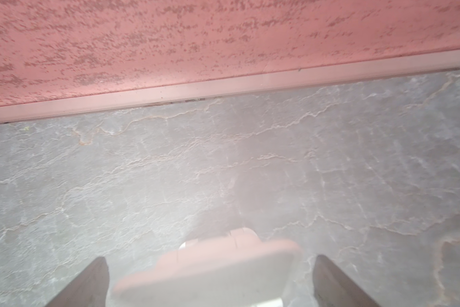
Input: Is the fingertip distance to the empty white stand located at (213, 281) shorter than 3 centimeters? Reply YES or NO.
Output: YES
